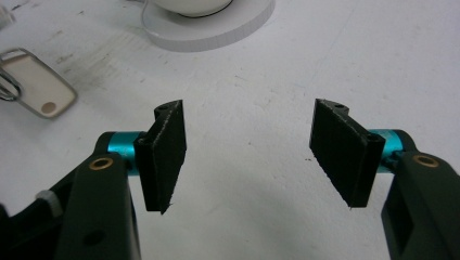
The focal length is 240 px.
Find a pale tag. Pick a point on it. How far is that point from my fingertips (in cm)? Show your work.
Where the fingertips would meet: at (248, 143), depth ≈ 11.2 cm
Pale tag: at (40, 92), depth ≈ 22.2 cm
Forward = object depth - fingertip depth = 22.2 - 11.2 = 11.0 cm
Right of the fingertips ≈ -18.8 cm
Down from the fingertips ≈ -4.2 cm
Total distance = √(forward² + right² + down²) = √(11.0² + (-18.8)² + (-4.2)²) = 22.2 cm
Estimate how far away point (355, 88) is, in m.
0.191
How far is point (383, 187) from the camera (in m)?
0.144
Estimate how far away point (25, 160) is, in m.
0.210
